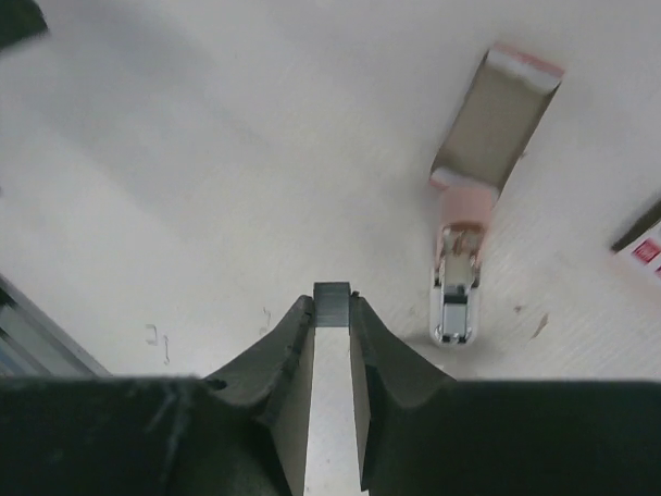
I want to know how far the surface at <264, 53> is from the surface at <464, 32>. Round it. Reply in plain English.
That's roughly 11 cm.
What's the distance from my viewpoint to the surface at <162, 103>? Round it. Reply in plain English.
Approximately 26 cm.
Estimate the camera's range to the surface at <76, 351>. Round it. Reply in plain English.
Estimated at 32 cm.
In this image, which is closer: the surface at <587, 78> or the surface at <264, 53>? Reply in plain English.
The surface at <587, 78>.
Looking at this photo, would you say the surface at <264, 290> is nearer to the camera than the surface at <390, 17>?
no
